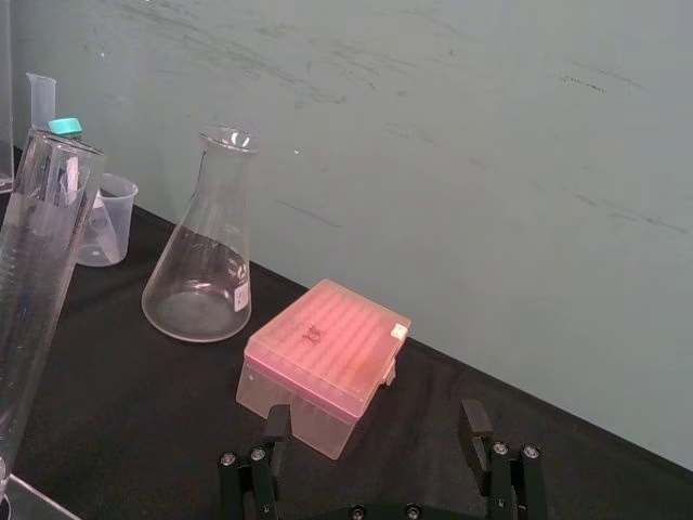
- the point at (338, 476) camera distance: 0.265 m
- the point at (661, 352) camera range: 0.589 m
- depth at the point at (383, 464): 0.283 m
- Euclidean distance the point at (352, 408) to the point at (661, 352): 0.548 m
